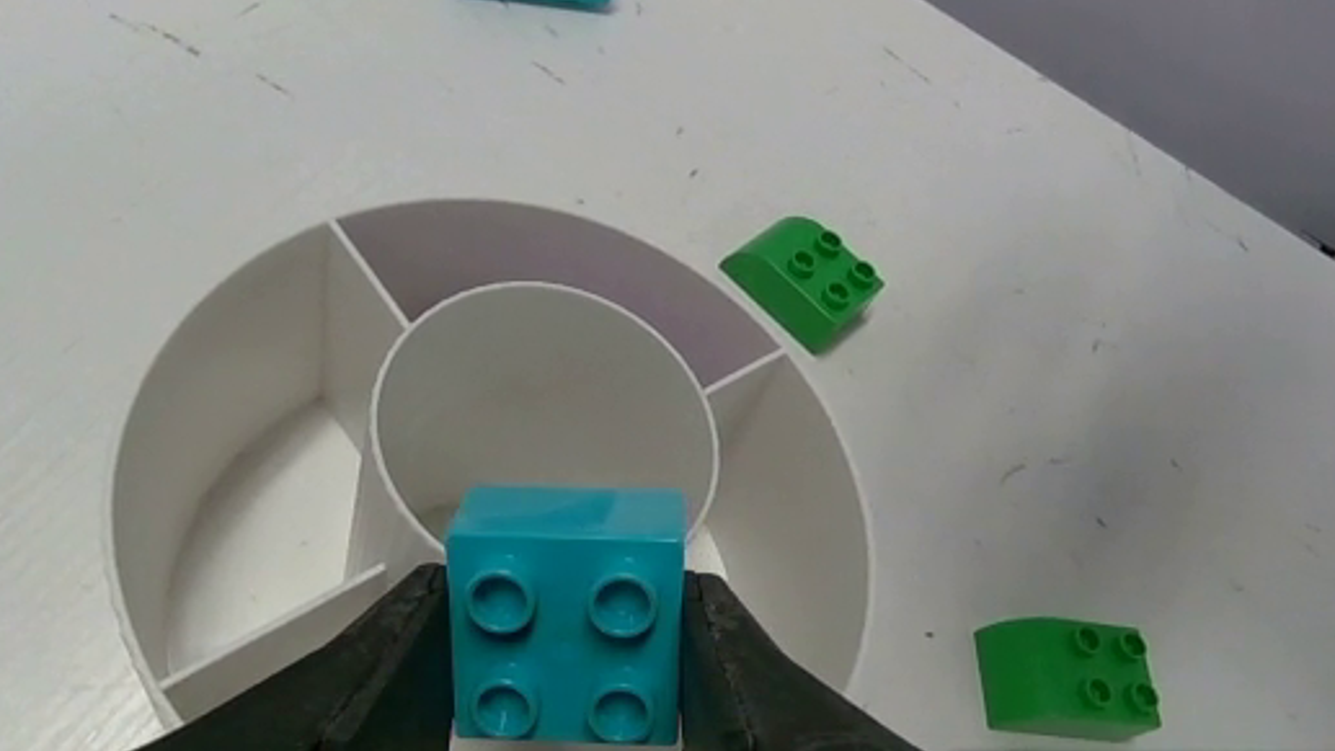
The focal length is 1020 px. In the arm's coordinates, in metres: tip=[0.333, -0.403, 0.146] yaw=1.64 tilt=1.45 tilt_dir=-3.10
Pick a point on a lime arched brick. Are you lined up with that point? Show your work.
Lime arched brick: pixel (799, 272)
Where the gripper would land if it went straight down: (569, 590)
Error right in the image ~ 0.100 m
Error up in the image ~ 0.179 m
Image right, in the arm's axes = (cos(yaw), sin(yaw)) = (cos(1.64), sin(1.64)) = (-0.069, 0.998)
Image up, in the arm's axes = (-sin(yaw), cos(yaw)) = (-0.998, -0.069)
Move = error right * image right + error up * image up = 0.100 * (-0.069, 0.998) + 0.179 * (-0.998, -0.069) = (-0.186, 0.087) m
Target = tip + move = (0.333, -0.403) + (-0.186, 0.087) = (0.147, -0.316) m
Distance to move = sqrt((-0.186)**2 + 0.087**2) = 0.205 m
Lined up (within 0.02 m)? 0.205 >= 0.02, so no
